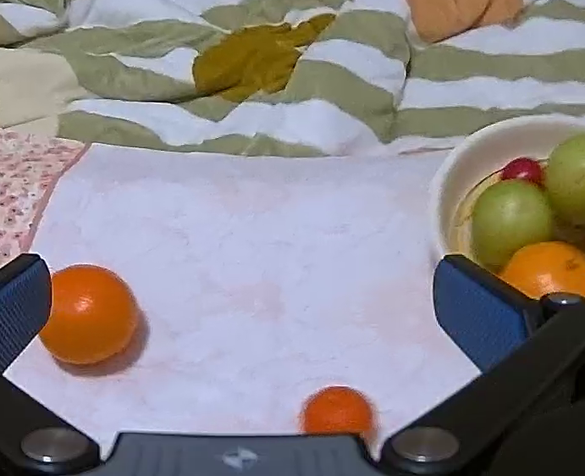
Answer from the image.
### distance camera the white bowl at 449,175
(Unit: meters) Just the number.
0.39

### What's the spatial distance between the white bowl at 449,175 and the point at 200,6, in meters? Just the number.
0.67

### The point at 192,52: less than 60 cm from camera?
nope

